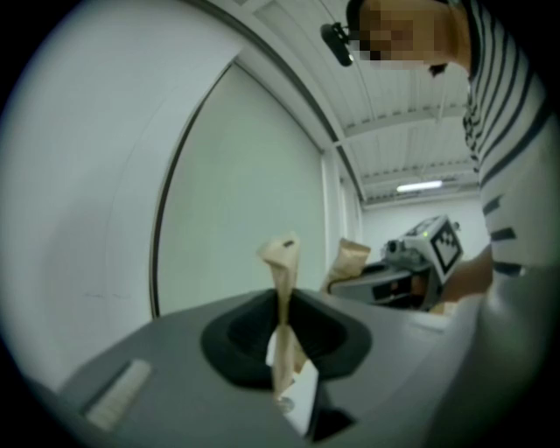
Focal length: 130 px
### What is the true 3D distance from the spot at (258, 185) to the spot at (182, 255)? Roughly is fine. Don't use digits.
fifty-one centimetres

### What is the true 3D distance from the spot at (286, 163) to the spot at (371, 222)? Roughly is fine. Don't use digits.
three hundred ninety-six centimetres

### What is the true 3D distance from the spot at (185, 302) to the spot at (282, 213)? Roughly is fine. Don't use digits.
seventy centimetres

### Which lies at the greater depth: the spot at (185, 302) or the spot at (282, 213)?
the spot at (282, 213)

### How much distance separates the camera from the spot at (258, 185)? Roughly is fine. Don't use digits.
seventy-two centimetres

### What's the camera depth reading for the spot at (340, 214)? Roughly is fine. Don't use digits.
one hundred forty-nine centimetres

